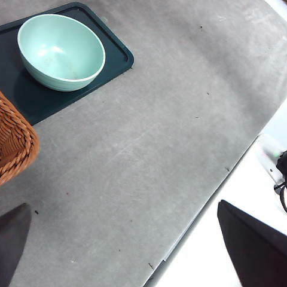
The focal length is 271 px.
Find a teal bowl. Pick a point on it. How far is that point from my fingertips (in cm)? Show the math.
Where the fingertips would meet: at (127, 209), depth: about 12.3 cm
Teal bowl: at (61, 50), depth: about 43.5 cm
Ahead = object depth - fingertip depth = 43.5 - 12.3 = 31.2 cm
Right of the fingertips: about -10.2 cm
Down from the fingertips: about -17.9 cm
Straight-line distance = sqrt(ahead^2 + right^2 + down^2) = sqrt(31.2^2 + (-10.2)^2 + (-17.9)^2) = 37.4 cm
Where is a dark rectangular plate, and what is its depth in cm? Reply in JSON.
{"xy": [109, 60], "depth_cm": 48.2}
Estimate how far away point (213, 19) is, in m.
0.68
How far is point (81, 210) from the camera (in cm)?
34.7
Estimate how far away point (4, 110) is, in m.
0.30
